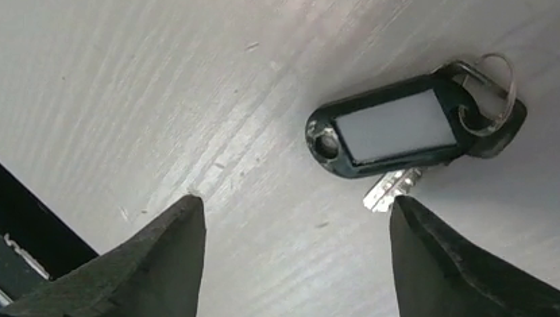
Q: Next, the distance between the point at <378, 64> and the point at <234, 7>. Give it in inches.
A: About 1.6 inches.
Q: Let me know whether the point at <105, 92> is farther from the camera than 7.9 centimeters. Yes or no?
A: yes
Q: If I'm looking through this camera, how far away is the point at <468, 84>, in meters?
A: Roughly 0.130 meters.
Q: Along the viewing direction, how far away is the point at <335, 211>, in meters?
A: It's roughly 0.170 meters from the lens.
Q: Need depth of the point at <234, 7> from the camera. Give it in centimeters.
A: 14.9 centimeters or so.
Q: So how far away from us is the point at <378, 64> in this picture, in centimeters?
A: It's 13.9 centimeters away.
